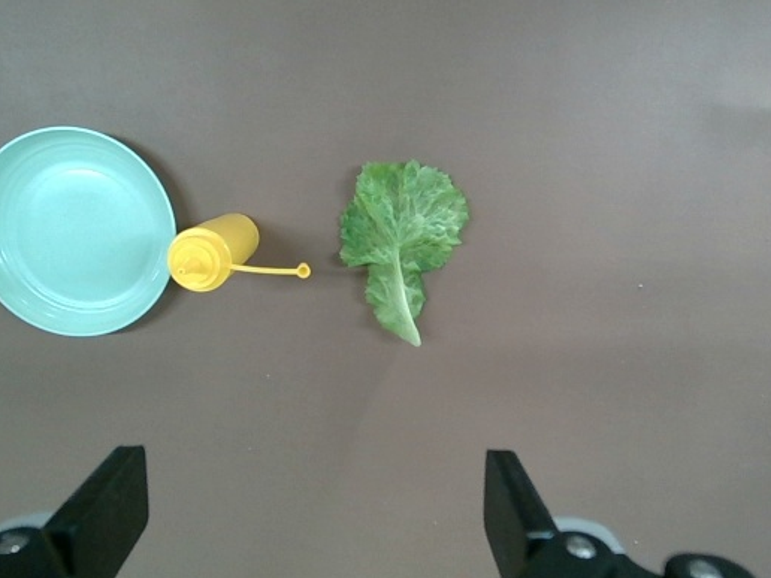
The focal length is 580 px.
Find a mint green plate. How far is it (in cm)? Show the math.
Position in the image: (72, 227)
Opposite edges: (70, 127), (70, 335)
Apparent size = 335 - 127 = 208 px
Real size ~ 19.8 cm
Distance = focal length * real size / apparent size = 580 * 19.8 / 208 = 55.2 cm
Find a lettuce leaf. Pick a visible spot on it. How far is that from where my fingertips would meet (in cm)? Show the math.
Where the fingertips would meet: at (321, 464), depth ~ 16.4 cm
Lettuce leaf: at (404, 220), depth ~ 54.1 cm
Forward = object depth - fingertip depth = 54.1 - 16.4 = 37.7 cm
Right of the fingertips ~ 5.2 cm
Down from the fingertips ~ -9.1 cm
Distance = sqrt(forward**2 + right**2 + down**2) = sqrt(37.7**2 + 5.2**2 + (-9.1)**2) = 39.1 cm
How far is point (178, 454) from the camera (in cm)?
60.0
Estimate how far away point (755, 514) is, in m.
0.60
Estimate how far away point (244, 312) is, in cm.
57.5
